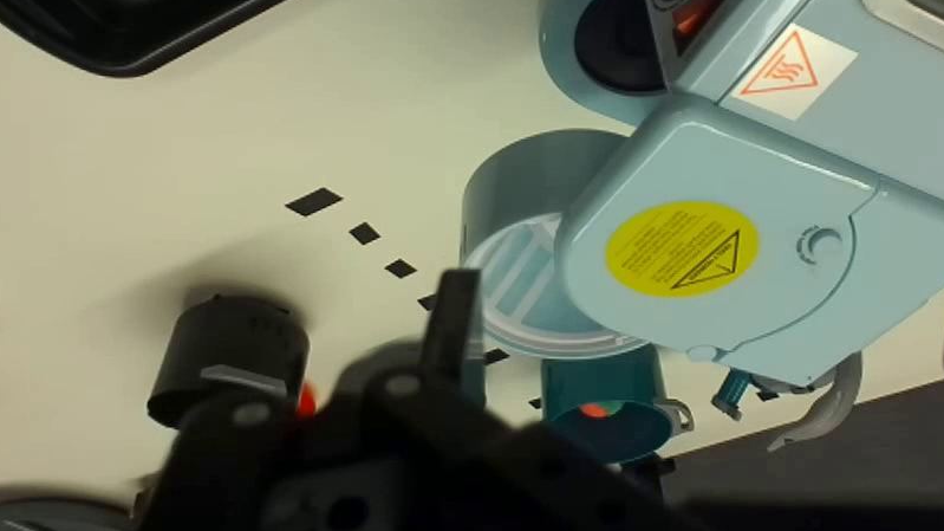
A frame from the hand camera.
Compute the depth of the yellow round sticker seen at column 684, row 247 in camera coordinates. 14.4 in
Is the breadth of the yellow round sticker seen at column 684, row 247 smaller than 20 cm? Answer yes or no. yes
